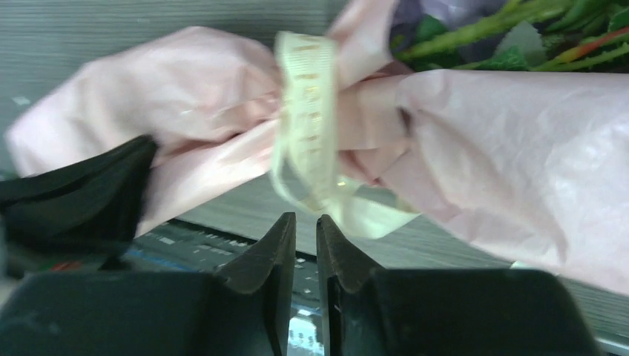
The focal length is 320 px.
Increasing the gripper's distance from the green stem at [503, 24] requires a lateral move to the left.
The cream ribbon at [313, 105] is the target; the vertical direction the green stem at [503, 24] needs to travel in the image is down.
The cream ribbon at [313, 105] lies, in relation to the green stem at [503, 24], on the left side of it in the image.
